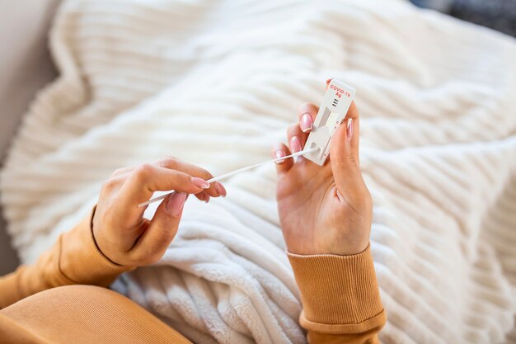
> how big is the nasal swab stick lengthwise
about 15 cm
